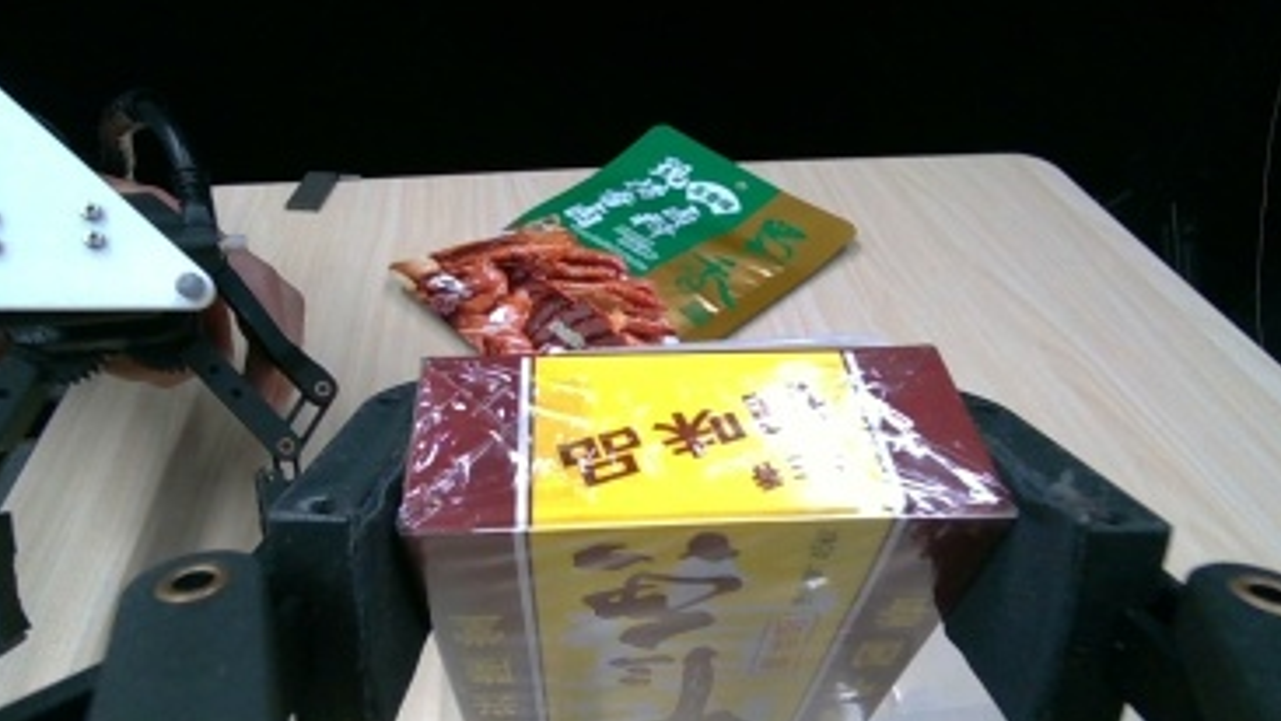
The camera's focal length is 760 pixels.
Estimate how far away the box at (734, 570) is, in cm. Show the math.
True size ≈ 5.6 cm
Edges: (421, 570), (974, 570)
Size in the image = 974 - 421 = 553 px
Depth = focal length × true size / size in the image = 760 × 5.6 / 553 = 7.7 cm
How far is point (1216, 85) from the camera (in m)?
1.096
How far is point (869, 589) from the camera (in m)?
0.080
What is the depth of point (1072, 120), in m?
1.044
